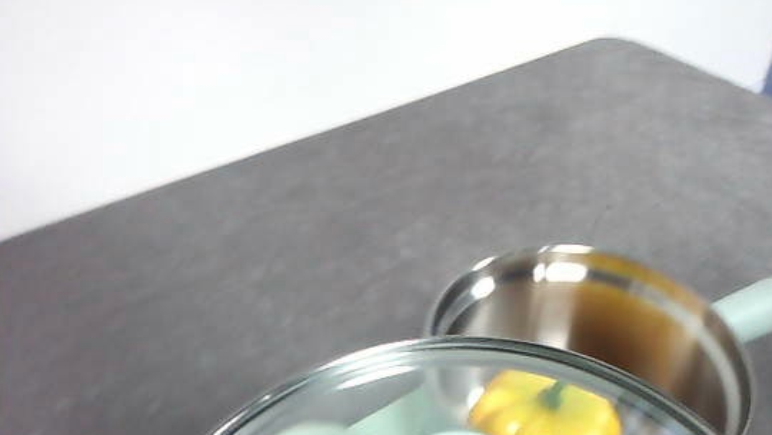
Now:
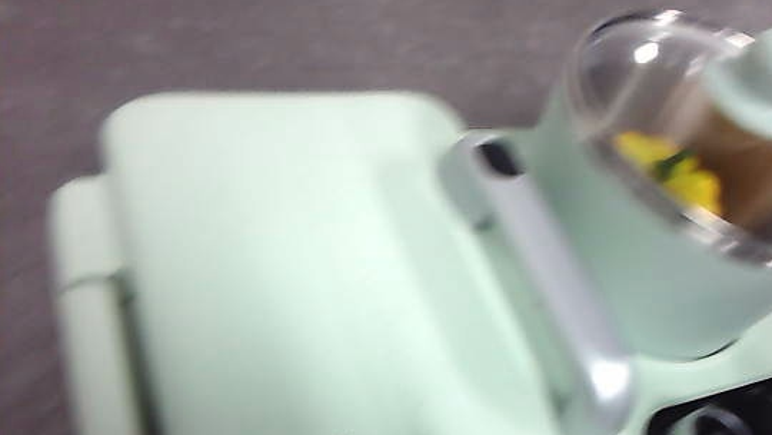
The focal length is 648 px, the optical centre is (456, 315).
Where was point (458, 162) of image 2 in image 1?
out of view
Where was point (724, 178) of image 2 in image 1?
hidden
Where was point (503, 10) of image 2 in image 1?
[365, 237]
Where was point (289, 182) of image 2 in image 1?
out of view
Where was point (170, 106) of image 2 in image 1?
out of view
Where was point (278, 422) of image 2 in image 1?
out of view
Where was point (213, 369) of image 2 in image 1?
out of view
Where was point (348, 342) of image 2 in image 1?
out of view
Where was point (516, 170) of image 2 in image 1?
out of view
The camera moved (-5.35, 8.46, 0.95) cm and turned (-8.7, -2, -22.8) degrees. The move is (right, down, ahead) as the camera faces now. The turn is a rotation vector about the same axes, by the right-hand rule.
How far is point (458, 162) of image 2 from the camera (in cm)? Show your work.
In image 1: out of view, so can't triangulate
Depth by eye ≈ 27.9 cm
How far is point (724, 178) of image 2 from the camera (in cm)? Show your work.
In image 1: hidden, so can't triangulate
Depth by eye ≈ 34.5 cm
